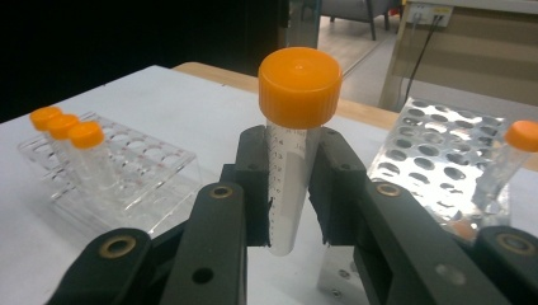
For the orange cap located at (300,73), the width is 1.7 centimeters.
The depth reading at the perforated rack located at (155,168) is 24.0 centimeters.
